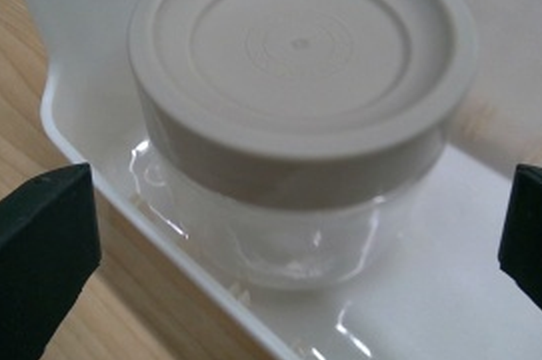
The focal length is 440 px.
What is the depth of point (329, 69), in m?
0.098
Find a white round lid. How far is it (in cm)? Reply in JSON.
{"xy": [303, 41], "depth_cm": 10.4}
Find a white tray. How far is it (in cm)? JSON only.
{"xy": [429, 329], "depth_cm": 14.4}
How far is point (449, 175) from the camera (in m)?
0.178
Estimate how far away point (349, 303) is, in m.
0.149
